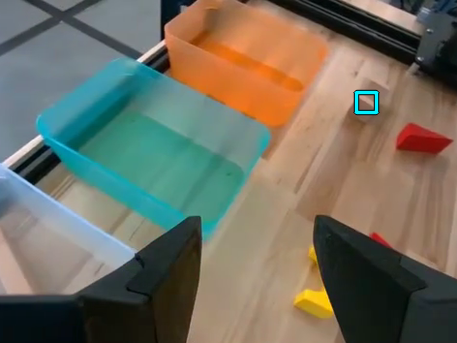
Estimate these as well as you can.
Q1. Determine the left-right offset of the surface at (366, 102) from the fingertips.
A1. Right 6.5 inches.

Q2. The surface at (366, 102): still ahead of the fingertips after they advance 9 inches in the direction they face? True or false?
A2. True.

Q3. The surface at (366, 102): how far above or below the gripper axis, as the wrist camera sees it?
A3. Up 0.3 inches.

